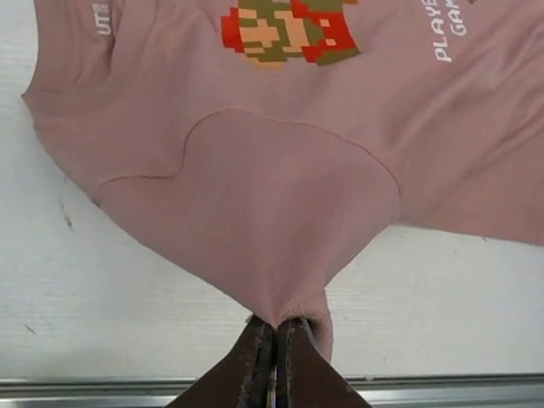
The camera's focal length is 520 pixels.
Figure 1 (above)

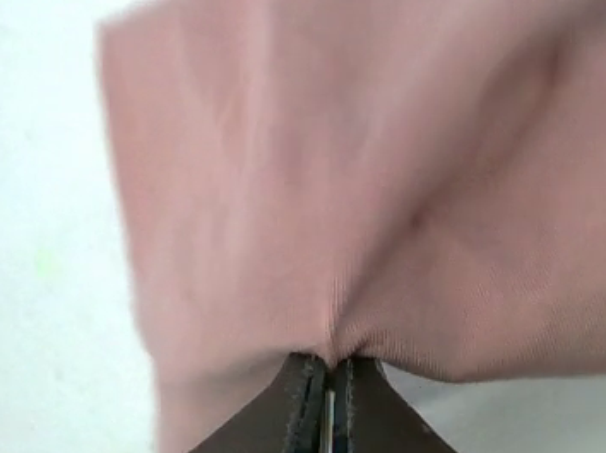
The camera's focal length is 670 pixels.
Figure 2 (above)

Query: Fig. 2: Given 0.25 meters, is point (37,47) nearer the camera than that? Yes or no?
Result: no
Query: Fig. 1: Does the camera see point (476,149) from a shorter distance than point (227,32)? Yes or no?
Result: no
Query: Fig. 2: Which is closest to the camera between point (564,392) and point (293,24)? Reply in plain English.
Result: Comparing point (564,392) with point (293,24), the nearer to the camera is point (293,24).
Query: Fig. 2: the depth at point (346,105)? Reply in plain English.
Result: The depth at point (346,105) is 0.202 meters.
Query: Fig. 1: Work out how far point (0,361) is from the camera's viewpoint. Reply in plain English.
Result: Measured from the camera, point (0,361) is 0.375 meters away.
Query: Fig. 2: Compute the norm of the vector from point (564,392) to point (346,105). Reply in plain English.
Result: From point (564,392) to point (346,105) it is 0.147 meters.
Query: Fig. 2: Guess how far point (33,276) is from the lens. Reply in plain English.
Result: From the look of it, point (33,276) is 0.367 meters from the camera.
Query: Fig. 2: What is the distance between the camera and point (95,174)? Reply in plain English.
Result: From the look of it, point (95,174) is 0.356 meters from the camera.
